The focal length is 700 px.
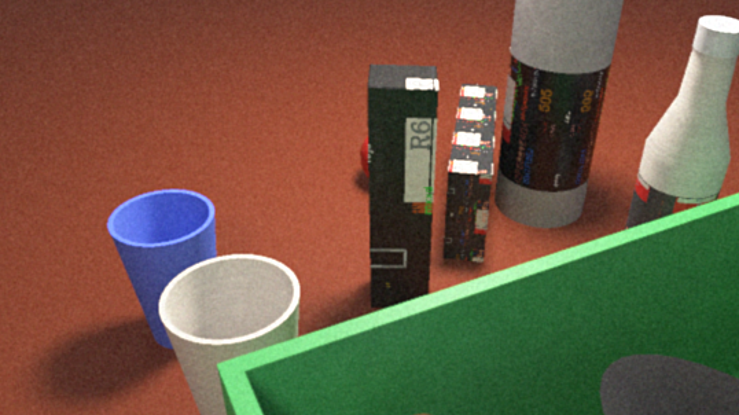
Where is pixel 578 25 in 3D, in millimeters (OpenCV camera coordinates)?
(165, -143, 535)

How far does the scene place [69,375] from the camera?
505 millimetres

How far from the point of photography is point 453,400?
1.133 feet

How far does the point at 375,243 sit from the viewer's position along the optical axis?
0.519m

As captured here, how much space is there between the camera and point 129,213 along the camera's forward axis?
1.648 ft

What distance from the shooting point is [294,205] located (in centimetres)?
68.0

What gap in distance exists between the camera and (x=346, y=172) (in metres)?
0.731

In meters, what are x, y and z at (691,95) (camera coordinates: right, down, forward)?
(0.218, -0.076, 0.452)

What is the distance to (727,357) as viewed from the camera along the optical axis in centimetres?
46.3

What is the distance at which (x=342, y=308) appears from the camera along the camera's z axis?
55.6cm

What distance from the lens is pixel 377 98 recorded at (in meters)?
0.453
